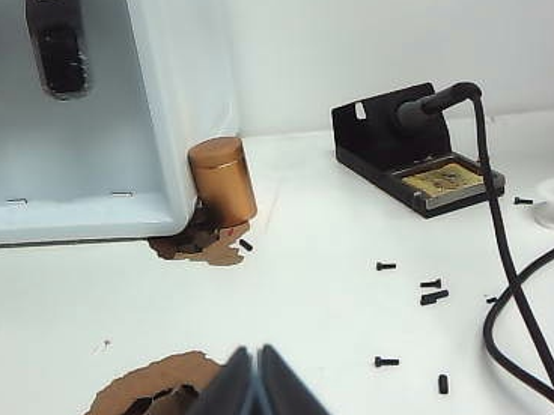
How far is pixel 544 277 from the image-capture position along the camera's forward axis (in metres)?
0.448

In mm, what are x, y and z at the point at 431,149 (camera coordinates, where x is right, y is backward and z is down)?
(134, -602, -51)

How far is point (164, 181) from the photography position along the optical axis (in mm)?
545

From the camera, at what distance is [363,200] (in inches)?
22.96

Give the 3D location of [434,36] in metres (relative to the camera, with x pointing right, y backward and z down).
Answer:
(0.162, -0.712, -0.176)

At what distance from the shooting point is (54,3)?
489 millimetres

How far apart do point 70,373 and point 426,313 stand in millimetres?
222

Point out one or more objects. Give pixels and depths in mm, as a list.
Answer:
- short brown cylinder (222, 182): 559 mm
- soldering station (414, 161): 600 mm

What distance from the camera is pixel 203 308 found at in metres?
0.463

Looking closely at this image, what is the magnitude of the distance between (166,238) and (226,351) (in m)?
0.171

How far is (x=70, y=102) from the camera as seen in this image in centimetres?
55.2

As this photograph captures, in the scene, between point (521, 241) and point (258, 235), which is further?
point (258, 235)

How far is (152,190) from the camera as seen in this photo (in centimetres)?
59.6

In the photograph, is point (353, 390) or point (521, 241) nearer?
point (353, 390)

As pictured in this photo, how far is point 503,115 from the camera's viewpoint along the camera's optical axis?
2.409 feet

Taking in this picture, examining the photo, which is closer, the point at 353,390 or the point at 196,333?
the point at 353,390

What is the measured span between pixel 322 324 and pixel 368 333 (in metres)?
0.029

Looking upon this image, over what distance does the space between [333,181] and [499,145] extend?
163 mm
